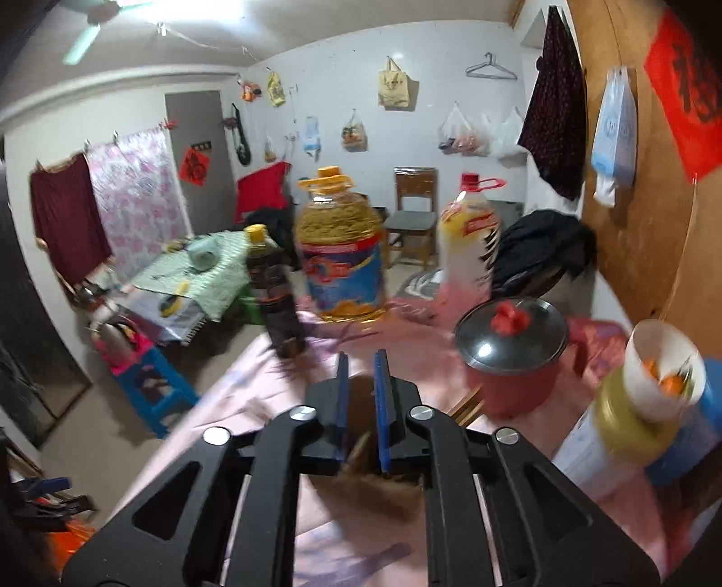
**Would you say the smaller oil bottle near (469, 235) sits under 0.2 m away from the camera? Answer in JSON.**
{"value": false}

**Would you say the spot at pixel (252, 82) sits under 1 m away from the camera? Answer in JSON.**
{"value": false}

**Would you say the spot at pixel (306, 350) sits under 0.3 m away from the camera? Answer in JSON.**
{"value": false}

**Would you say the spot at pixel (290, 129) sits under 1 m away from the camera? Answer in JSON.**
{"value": false}

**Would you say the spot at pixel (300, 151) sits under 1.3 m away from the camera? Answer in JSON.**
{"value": false}

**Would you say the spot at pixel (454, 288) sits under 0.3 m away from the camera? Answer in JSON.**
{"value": false}

